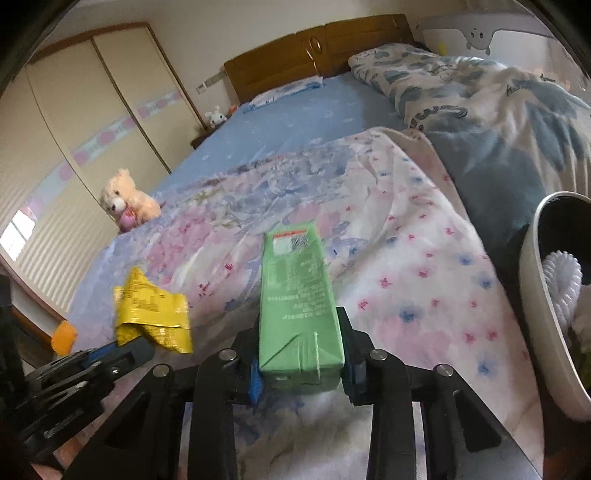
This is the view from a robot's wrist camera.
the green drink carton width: 1.3 inches
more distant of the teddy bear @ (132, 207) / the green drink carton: The teddy bear
